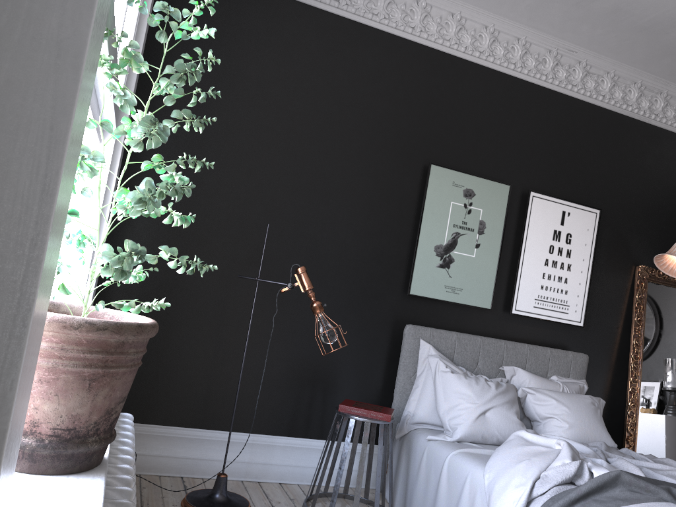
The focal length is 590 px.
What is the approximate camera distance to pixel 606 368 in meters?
5.33

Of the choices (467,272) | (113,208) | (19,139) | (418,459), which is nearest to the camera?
(19,139)

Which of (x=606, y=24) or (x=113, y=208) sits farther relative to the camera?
(x=606, y=24)

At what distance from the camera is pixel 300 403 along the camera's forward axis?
436 centimetres

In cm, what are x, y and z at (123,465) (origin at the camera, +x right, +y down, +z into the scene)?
(-61, 57, 165)

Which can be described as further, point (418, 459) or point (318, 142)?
point (318, 142)

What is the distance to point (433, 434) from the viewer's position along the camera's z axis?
160 inches

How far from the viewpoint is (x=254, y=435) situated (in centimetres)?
424

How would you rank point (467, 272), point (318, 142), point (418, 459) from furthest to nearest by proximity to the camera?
point (467, 272), point (318, 142), point (418, 459)

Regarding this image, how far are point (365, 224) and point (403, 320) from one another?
32.5 inches

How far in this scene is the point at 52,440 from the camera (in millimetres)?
1220

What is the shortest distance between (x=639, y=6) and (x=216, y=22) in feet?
10.2

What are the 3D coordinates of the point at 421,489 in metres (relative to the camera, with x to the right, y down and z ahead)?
(0.55, 1.49, 3.89)

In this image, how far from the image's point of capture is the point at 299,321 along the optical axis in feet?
14.3

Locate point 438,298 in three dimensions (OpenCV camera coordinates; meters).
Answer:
(0.80, 0.26, 4.69)

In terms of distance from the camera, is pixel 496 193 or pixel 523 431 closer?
pixel 523 431

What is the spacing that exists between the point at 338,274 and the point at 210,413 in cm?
137

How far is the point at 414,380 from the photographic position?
449cm

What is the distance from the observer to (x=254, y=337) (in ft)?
13.9

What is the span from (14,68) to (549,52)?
5026 mm

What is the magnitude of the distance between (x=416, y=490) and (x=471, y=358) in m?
1.18

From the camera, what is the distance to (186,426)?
4.09 metres

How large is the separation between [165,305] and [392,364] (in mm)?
3322
